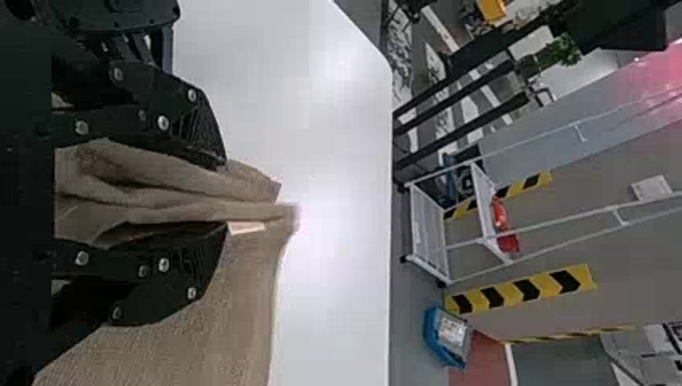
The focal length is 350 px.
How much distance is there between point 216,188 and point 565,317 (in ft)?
7.663

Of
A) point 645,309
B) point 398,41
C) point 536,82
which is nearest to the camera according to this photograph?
point 645,309

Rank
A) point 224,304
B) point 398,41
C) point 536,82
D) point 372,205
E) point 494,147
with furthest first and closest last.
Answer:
point 536,82 > point 398,41 > point 494,147 > point 372,205 > point 224,304

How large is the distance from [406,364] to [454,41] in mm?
5036

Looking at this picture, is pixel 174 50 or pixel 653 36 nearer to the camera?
pixel 174 50

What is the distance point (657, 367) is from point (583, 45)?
7143 millimetres

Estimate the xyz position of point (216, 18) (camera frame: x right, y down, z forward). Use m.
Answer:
(-0.145, -0.193, 0.386)

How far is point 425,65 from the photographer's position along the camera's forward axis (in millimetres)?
3776

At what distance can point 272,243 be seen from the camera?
286mm

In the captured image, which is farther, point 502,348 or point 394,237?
point 502,348

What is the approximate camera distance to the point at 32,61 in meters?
0.102

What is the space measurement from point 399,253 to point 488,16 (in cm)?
639.4

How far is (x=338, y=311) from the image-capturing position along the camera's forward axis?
357mm

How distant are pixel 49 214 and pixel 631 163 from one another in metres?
2.288

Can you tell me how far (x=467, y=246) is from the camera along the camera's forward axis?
218.6 centimetres

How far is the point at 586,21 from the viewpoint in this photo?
154.9 centimetres

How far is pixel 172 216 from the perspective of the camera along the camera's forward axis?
216 millimetres

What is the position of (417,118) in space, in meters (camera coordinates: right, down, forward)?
(0.487, -0.502, 2.389)

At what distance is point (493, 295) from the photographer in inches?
77.11

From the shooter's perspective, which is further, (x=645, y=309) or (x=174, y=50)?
(x=645, y=309)

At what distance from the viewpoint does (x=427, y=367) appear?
1.798 meters

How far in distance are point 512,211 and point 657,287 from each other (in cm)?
74.0

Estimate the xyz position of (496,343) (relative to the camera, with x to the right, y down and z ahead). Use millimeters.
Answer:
(1083, 1097, 2504)
